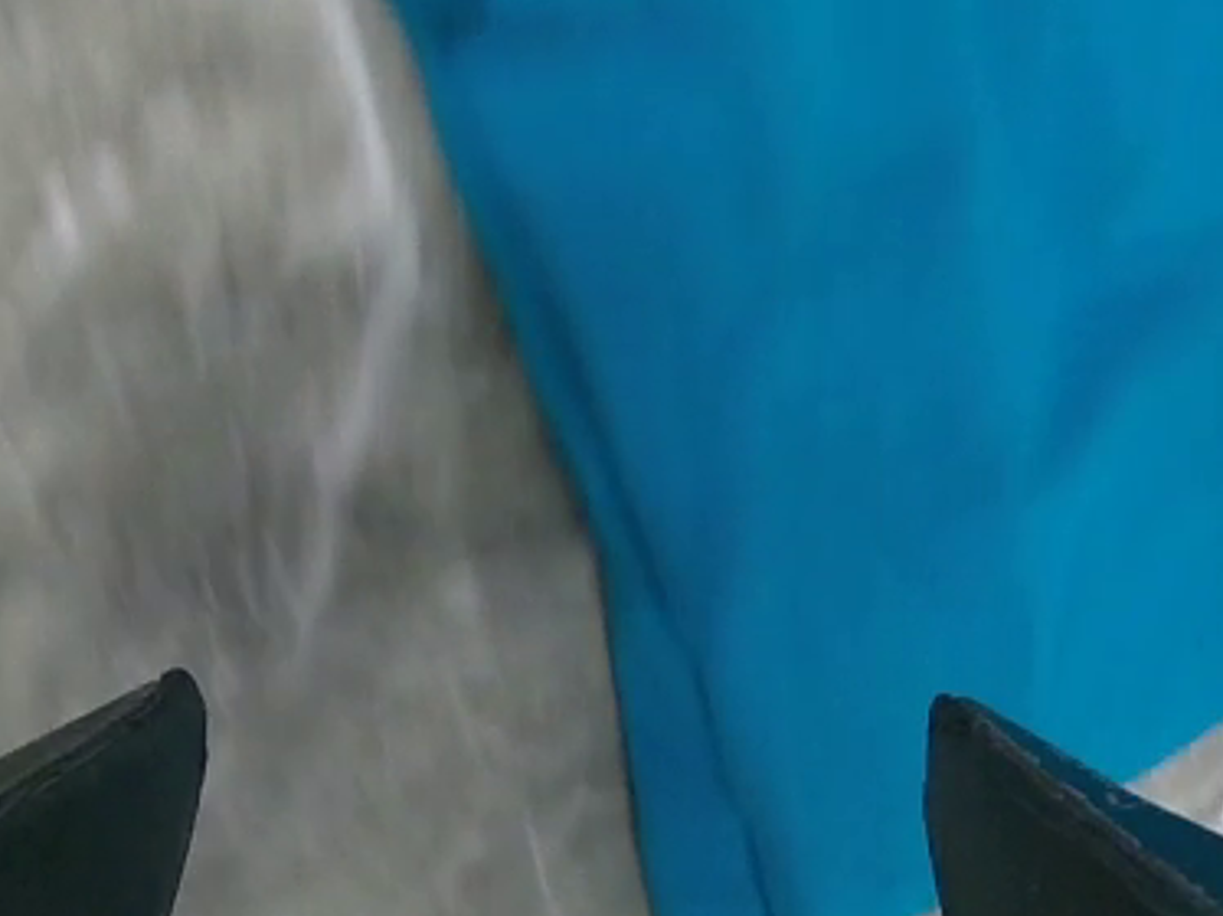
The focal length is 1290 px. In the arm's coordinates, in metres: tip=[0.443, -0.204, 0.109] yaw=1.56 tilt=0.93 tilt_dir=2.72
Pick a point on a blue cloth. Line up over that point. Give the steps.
Blue cloth: at (930, 191)
Where the gripper would land: (337, 635)
Offset right in the picture ≈ 0.122 m
Offset up in the picture ≈ 0.091 m
Picture right, in the arm's axes = (cos(yaw), sin(yaw)) = (cos(1.56), sin(1.56)) = (0.011, 1.000)
Picture up, in the arm's axes = (-sin(yaw), cos(yaw)) = (-1.000, 0.011)
Move = offset right × picture right + offset up × picture up = 0.122 × (0.011, 1.000) + 0.091 × (-1.000, 0.011) = (-0.090, 0.123) m
Goal = tip + move = (0.443, -0.204) + (-0.090, 0.123) = (0.353, -0.081) m
Length of the move = √((-0.090)² + 0.123²) = 0.152 m
Lined up before the move (within 0.02 m)? 0.152 ≥ 0.02, so no
